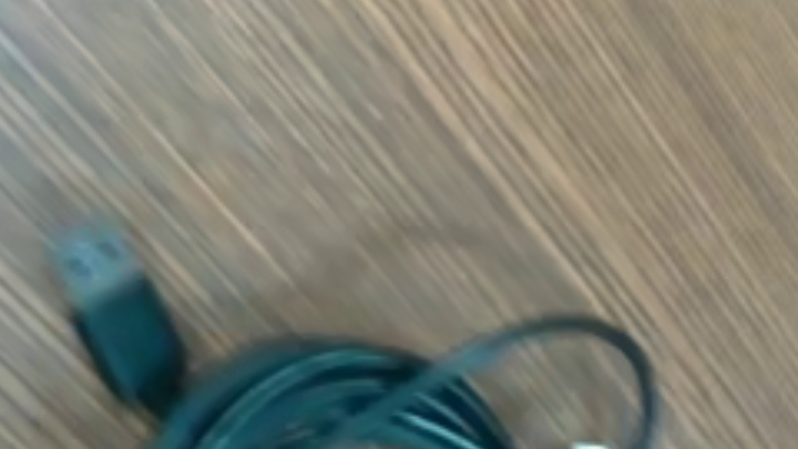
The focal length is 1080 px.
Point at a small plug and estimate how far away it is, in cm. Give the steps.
Location: (118, 310)
Endpoints: (77, 231), (165, 407)
Apparent span = √((165 − 77)² + (407 − 231)²) = 197 px
Actual span ≈ 3.3 cm
Distance = focal length × actual span / apparent span = 1080 × 3.3 / 197 = 18.1 cm
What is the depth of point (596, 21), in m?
0.232
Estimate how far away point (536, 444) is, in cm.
22.6
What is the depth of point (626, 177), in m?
0.236
